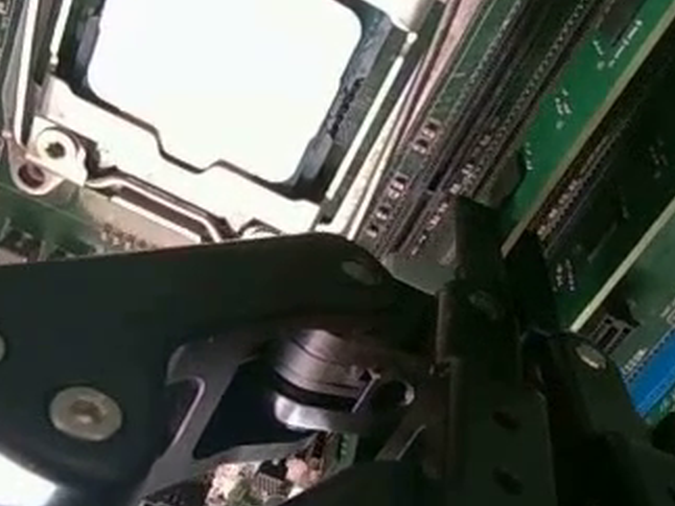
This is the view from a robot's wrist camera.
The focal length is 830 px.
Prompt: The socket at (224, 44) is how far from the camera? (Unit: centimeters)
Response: 15.6 cm.

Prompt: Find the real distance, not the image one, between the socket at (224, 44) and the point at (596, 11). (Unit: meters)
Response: 0.068 m.

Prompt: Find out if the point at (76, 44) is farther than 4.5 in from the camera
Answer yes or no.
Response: Yes.

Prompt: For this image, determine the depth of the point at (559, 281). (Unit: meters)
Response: 0.160 m.

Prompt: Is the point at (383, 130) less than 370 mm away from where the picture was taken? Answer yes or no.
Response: Yes.

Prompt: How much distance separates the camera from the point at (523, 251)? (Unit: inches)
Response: 5.9 in.

